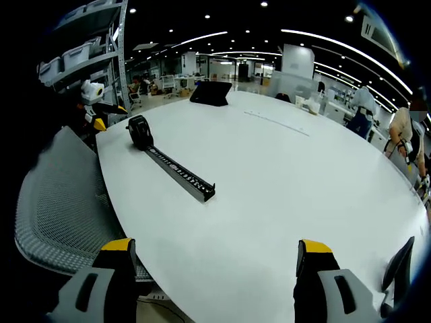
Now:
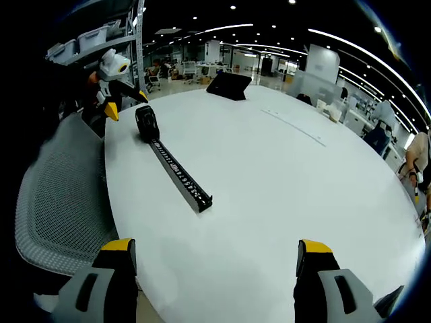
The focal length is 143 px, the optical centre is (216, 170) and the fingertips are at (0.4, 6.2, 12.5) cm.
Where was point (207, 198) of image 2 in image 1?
[210, 187]
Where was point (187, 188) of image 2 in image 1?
[189, 181]
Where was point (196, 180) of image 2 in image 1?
[196, 175]
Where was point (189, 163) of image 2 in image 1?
[186, 162]
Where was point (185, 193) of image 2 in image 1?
[188, 186]
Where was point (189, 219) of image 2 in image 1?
[194, 209]
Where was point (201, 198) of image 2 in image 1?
[204, 188]
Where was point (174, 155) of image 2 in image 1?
[171, 157]
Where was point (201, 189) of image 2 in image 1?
[203, 181]
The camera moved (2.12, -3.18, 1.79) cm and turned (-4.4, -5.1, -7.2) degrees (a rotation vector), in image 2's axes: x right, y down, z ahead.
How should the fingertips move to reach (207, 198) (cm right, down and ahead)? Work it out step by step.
Same point in image 1: (210, 187)
Lens distortion: small
With the camera's turn undone = (210, 187) rotated by (4.4, 5.1, 7.2) degrees = (221, 176)
Disparity in y = 176 - 198 = -22 px
Pixels from centre = 176 - 170 = 6 px
Depth = (focal length * move down - pixels from centre * move ahead) / disparity = (143 * (-3.18) - 6 * 1.79) / (-22) = (-454.74 - 10.74) / (-22) = -465.48 / (-22) = 21.2 cm
Right of the camera: about -1.4 cm
Down from the camera: about 4.3 cm
From the fingertips = (right, down, depth) - fingertips = (-1.4, 4.3, 21.2) - (0.4, 6.2, 12.5) = (-1.8, -1.9, 8.7) cm
Between the fingers? no
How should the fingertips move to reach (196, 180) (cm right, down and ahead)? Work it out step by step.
Same point in image 1: (196, 175)
Lens distortion: small
With the camera's turn undone = (196, 175) rotated by (4.4, 5.1, 7.2) degrees = (209, 162)
Disparity in y = 162 - 180 = -18 px
Pixels from centre = 162 - 170 = -8 px
Depth = (focal length * move down - pixels from centre * move ahead) / disparity = (143 * (-3.18) - (-8) * 1.79) / (-18) = (-454.74 - (-14.32)) / (-18) = -440.42 / (-18) = 24.5 cm
Right of the camera = (x - centre x) * depth / focal length = (196 - 216) * 24.5 / 143 = -3.4 cm
Down from the camera = (y - centre y) * depth / focal length = (180 - 170) * 24.5 / 143 = 1.7 cm
From the fingertips = (right, down, depth) - fingertips = (-3.4, 1.7, 24.5) - (0.4, 6.2, 12.5) = (-3.8, -4.5, 12.0) cm
Between the fingers? no
